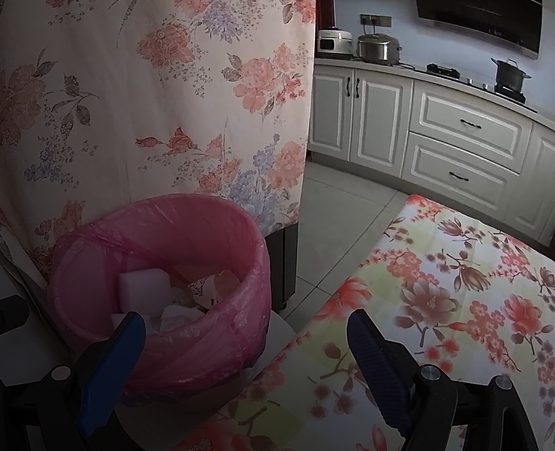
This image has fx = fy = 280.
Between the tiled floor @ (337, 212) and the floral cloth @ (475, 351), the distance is 134.1 cm.
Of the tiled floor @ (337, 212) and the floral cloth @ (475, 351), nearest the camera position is the floral cloth.
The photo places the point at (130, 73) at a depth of 31.0 cm.
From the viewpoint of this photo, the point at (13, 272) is 24.6 cm away.
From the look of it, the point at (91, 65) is 26.2 cm from the camera.
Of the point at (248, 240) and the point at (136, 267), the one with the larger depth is the point at (136, 267).
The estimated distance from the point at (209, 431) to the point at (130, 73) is 43.2 cm.
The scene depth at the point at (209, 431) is 19.2 cm.
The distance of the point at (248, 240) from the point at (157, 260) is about 17.5 cm.
